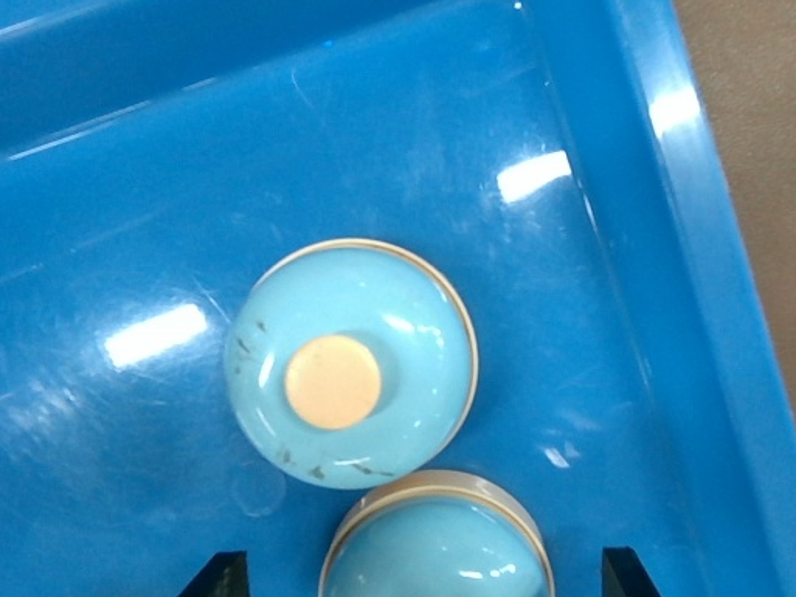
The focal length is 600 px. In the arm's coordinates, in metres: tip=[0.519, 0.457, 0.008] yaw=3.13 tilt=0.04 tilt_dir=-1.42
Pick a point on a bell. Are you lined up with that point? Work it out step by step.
Bell: pixel (438, 596)
Going straight down, the gripper lands at: (425, 560)
Error right in the picture ≈ 0.004 m
Error up in the picture ≈ 0.004 m
Picture right, in the arm's axes = (cos(yaw), sin(yaw)) = (cos(3.13), sin(3.13)) = (-1.000, 0.012)
Picture up, in the arm's axes = (-sin(yaw), cos(yaw)) = (-0.012, -1.000)
Move = error right × picture right + error up × picture up = 0.004 × (-1.000, 0.012) + 0.004 × (-0.012, -1.000) = (-0.004, -0.004) m
Target = tip + move = (0.519, 0.457) + (-0.004, -0.004) = (0.515, 0.453) m
Length of the move = √((-0.004)² + (-0.004)²) = 0.006 m
Lined up (within 0.02 m)? 0.006 < 0.02, so yes
